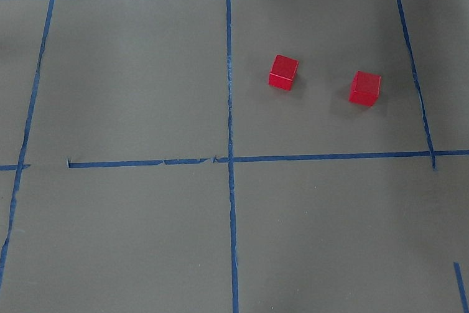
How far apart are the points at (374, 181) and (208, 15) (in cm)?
50.8
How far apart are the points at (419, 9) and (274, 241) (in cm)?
63.3
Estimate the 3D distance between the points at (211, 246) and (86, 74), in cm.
43.6
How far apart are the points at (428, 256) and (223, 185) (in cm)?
39.6
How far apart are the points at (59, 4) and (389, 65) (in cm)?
74.6
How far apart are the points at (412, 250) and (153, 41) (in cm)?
66.8
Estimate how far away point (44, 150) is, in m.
0.829
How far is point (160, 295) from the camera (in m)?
0.732
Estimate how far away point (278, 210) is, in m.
0.797
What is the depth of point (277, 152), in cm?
84.6
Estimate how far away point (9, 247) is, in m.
0.755
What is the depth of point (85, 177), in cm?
81.2
